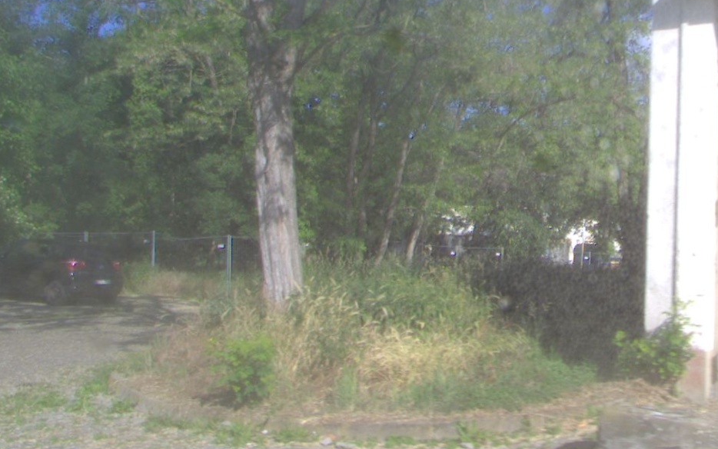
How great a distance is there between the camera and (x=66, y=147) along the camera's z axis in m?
43.3

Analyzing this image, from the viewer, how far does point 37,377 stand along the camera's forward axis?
9693 millimetres

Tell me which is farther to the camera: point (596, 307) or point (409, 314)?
point (596, 307)

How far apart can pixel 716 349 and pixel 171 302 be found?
58.9 ft

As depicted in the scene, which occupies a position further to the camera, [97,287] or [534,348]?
[97,287]

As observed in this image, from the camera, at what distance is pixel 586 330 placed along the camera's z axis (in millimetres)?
9933

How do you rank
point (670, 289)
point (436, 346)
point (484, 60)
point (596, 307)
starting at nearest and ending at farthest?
1. point (670, 289)
2. point (436, 346)
3. point (484, 60)
4. point (596, 307)

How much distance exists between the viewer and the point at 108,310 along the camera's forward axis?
62.4 feet

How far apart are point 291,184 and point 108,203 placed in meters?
44.9

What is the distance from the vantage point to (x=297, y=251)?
9.57 meters

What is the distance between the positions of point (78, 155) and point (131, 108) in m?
10.5

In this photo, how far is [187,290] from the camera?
26.0 m

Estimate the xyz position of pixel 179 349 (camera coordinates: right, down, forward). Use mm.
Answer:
(-2069, 1427, 9402)

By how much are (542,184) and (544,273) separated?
30266 millimetres

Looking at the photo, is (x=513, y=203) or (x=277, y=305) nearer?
(x=277, y=305)

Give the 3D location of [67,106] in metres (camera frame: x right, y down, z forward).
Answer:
(-15.62, -6.19, 44.52)

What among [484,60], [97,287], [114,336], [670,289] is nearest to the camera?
[670,289]

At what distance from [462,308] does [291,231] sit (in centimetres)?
229

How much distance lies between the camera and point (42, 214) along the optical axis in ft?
142

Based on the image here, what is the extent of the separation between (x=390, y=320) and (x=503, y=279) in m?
4.18

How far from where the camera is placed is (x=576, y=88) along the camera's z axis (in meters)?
14.3

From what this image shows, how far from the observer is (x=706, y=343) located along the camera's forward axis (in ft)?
21.6

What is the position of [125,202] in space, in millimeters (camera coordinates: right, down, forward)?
(-13163, -1178, 46349)
